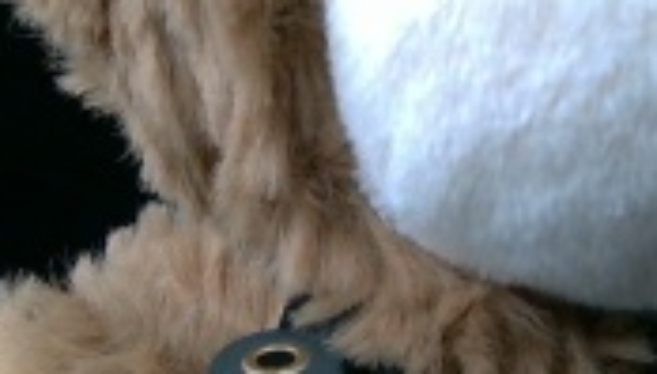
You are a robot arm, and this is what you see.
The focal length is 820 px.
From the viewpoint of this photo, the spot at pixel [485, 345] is 7.8 cm away.
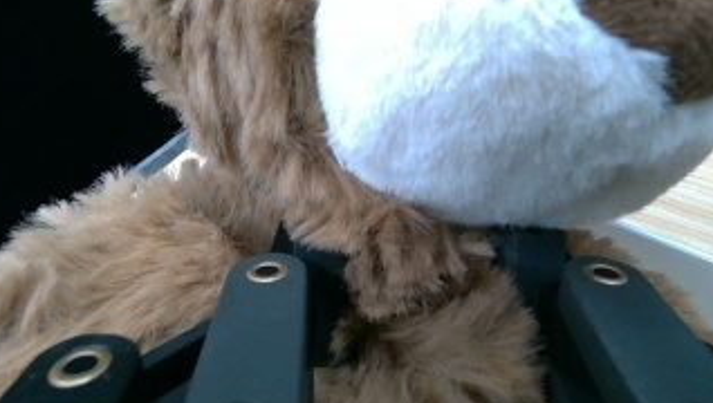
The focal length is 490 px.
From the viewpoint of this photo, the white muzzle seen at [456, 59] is 6.4 cm away.
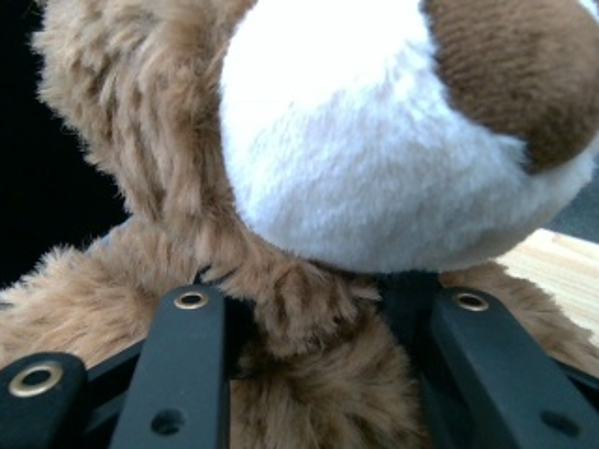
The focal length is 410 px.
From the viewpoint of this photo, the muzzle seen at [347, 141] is 6.4 cm away.
